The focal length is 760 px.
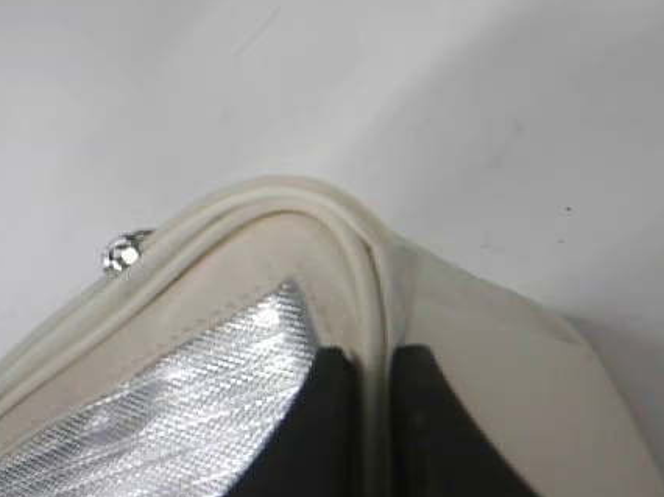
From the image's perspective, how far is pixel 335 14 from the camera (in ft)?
1.121

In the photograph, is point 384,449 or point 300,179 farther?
point 300,179

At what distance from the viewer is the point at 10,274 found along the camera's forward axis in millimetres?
411

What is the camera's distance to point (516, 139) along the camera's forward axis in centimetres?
26.8

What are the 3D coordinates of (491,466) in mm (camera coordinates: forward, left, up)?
(83, -18, -24)

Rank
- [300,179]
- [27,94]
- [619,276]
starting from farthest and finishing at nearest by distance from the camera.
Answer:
[27,94] → [300,179] → [619,276]

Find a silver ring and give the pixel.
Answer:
(120,254)

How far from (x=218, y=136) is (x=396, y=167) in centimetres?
10.2

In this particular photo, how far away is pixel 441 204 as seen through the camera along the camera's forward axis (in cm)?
27.6

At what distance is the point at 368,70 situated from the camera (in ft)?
1.048

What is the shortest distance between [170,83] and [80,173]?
6.8 cm

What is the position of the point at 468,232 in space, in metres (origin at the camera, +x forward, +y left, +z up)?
(0.266, -0.048, 0.005)

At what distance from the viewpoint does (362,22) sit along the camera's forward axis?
13.05 inches

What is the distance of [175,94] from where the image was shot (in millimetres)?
387

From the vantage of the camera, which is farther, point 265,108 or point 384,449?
point 265,108

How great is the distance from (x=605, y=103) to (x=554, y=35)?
0.122 feet

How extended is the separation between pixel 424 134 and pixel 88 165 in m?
0.198

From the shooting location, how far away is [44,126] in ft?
1.453
